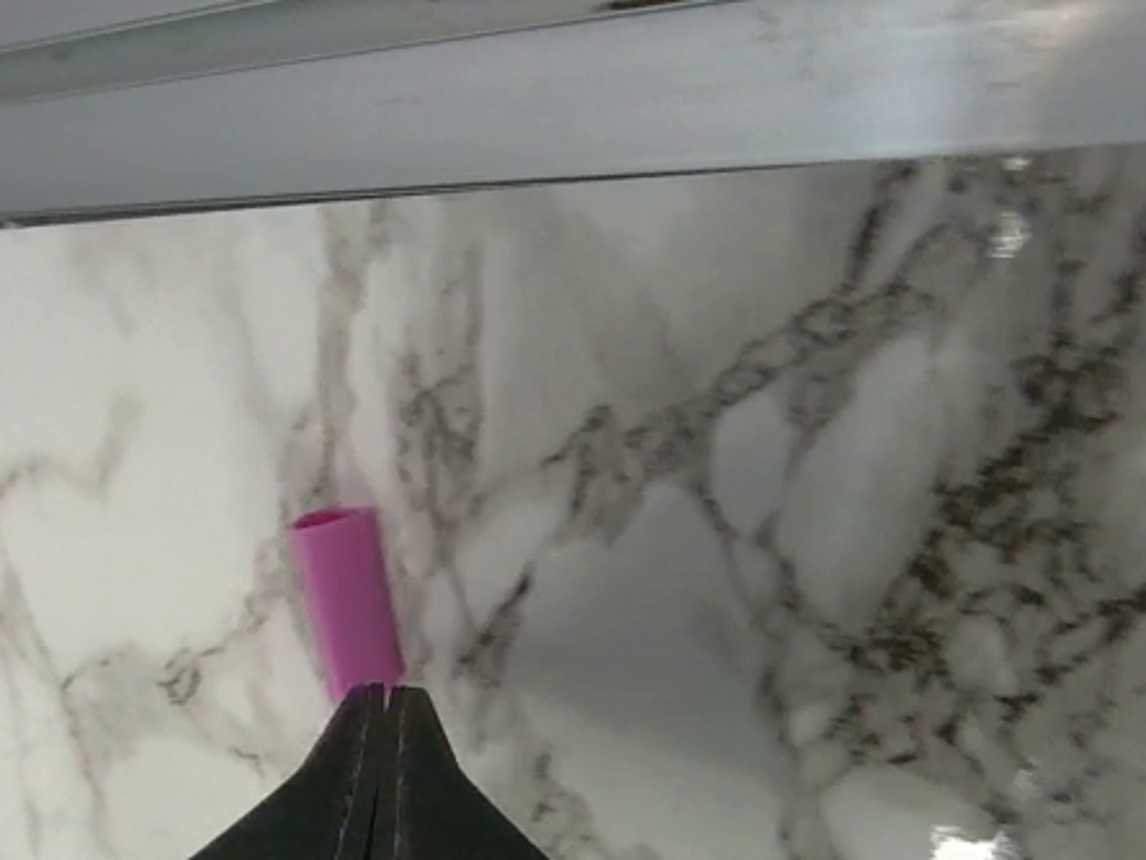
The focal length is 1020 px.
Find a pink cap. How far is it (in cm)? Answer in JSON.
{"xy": [336, 544], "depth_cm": 15.6}
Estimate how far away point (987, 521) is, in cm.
11.3
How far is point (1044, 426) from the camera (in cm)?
10.7
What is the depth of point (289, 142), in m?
0.17
